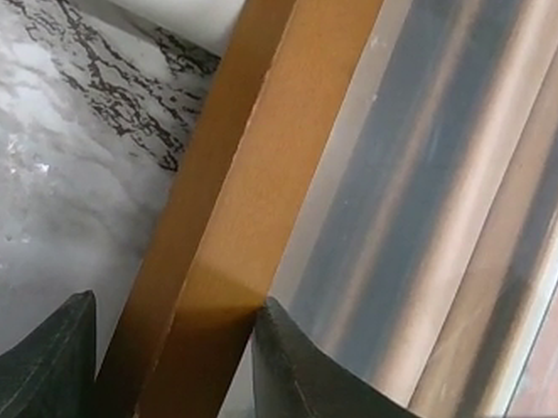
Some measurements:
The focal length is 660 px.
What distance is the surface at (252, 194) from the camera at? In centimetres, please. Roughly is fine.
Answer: 13
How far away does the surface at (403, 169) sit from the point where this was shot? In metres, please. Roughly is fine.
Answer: 0.18
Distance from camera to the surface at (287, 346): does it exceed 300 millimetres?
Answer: No
